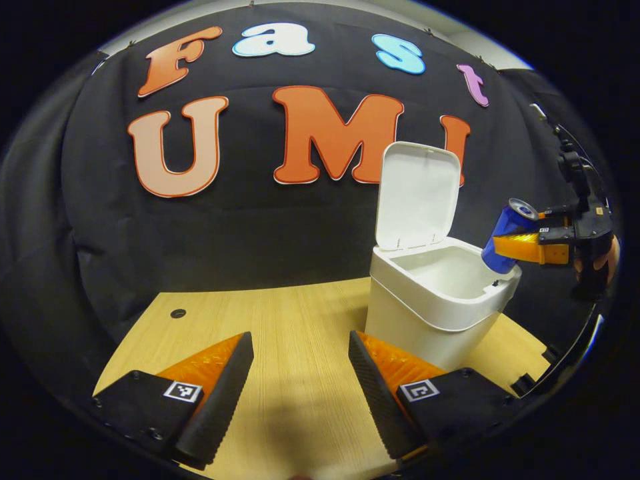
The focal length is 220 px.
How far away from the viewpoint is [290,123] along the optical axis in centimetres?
47.6

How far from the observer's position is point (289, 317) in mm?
547

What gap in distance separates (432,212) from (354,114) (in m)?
0.378

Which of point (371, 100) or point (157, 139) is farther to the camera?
point (371, 100)

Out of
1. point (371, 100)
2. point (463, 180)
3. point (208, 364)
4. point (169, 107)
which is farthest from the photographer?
point (463, 180)

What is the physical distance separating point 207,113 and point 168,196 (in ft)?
0.918

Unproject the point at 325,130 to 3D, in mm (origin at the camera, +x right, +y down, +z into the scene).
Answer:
(23, -335, 507)

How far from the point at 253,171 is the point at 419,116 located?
1.861 feet

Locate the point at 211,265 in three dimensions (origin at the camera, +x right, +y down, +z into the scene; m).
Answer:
(-0.324, 0.088, 0.578)

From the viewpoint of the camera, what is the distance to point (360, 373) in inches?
4.15

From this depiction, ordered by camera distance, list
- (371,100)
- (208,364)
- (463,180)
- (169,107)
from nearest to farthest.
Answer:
(208,364), (169,107), (371,100), (463,180)

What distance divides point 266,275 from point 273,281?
3.1cm

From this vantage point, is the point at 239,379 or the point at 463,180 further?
the point at 463,180

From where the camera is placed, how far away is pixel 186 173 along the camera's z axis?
0.455 meters

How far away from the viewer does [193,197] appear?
0.491 meters

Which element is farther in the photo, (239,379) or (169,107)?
(169,107)

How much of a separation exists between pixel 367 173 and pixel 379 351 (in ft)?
1.860

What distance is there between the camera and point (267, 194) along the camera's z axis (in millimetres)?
542

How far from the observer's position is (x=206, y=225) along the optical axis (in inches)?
20.86

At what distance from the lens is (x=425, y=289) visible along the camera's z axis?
0.225 m

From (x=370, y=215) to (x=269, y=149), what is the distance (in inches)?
14.18

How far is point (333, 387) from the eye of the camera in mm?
331

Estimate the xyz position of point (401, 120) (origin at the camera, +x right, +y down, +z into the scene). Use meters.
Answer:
(0.263, -0.418, 0.533)
